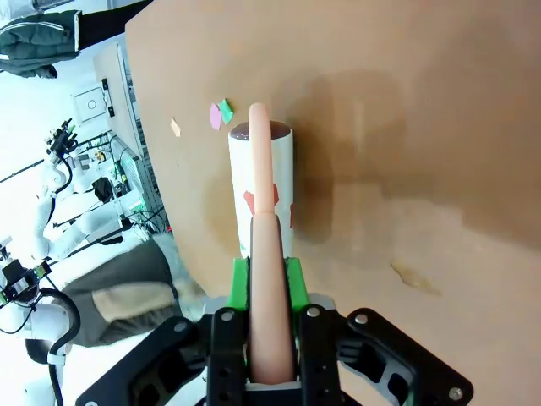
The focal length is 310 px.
In the comparison between pixel (112,105) and pixel (510,348), the closer to the camera is pixel (510,348).
In this image, the depth of pixel (89,37) is roughly 1.686 m.
Relative to the camera, pixel (406,152) sits at a depth of 0.144 m.
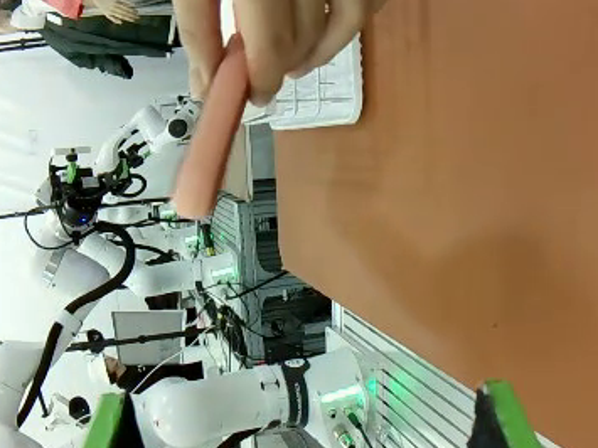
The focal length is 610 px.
In the comparison between pixel (122,103) and pixel (383,49), the closer to the camera is pixel (383,49).
In this image, the depth of pixel (416,27) is roughly 0.681 m.
Relative to the camera, pixel (416,272) sits at a depth of 0.718 m.
